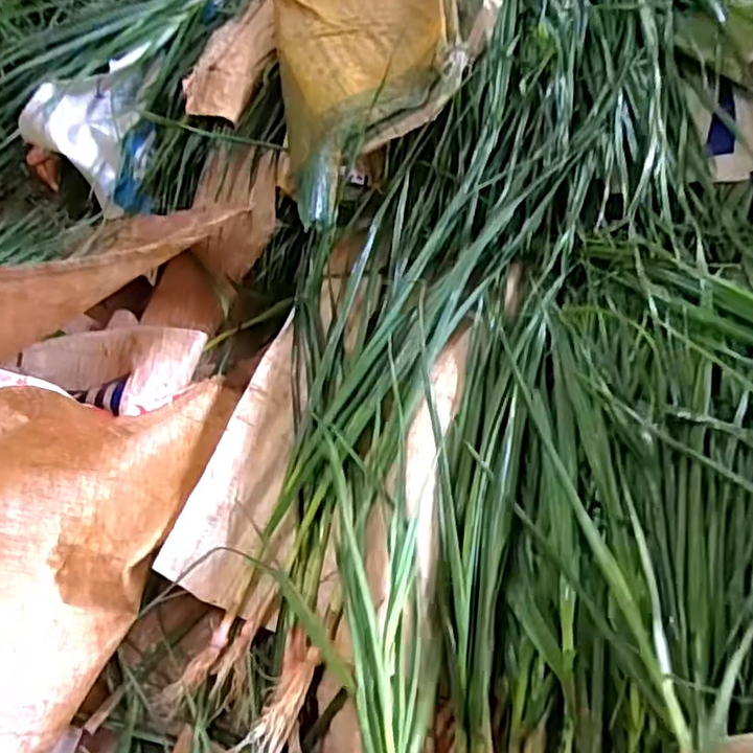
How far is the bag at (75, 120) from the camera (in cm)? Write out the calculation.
Edge pixels: (110, 59), (110, 217)
Real size ≈ 21.7 cm
Apparent size = 217 - 59 = 158 px
Focal length ≈ 680 px
Distance from the camera = focal length × real size / apparent size = 680 × 21.7 / 158 = 93.4 cm
